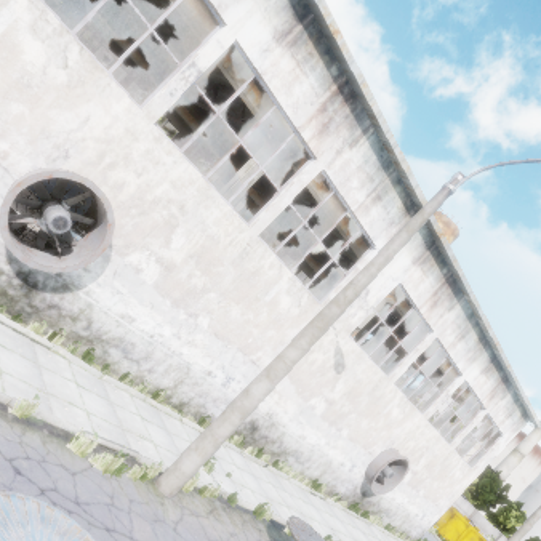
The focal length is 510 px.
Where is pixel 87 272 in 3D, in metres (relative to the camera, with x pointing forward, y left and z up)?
(12.36, 4.31, -0.10)

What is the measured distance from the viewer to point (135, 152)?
1180 cm

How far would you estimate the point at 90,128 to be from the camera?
11.2m

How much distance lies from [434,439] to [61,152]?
68.2ft

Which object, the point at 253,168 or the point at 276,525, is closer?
the point at 276,525

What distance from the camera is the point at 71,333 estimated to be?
12.8 metres

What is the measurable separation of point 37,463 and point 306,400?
11.5 metres

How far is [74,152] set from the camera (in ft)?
36.7

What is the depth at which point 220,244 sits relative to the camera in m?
13.8

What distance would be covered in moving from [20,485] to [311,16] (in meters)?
11.4

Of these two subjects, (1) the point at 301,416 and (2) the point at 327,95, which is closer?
(2) the point at 327,95

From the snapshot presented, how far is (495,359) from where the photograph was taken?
929 inches

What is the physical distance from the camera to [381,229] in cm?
1648

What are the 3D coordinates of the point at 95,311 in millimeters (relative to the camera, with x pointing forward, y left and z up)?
(12848, 4314, -1054)

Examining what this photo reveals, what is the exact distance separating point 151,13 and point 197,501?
21.2 m

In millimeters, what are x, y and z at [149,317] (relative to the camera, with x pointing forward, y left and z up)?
(13659, 3171, -1294)

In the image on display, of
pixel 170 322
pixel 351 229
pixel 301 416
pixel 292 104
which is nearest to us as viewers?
pixel 292 104

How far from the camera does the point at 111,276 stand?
1268 centimetres

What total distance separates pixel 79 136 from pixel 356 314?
10.4m

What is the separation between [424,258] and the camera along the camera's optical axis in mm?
18099

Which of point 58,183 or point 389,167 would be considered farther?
point 389,167

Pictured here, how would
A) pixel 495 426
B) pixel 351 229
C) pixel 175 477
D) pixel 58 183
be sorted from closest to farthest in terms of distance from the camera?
pixel 175 477, pixel 58 183, pixel 351 229, pixel 495 426

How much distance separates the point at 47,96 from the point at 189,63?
9.98ft
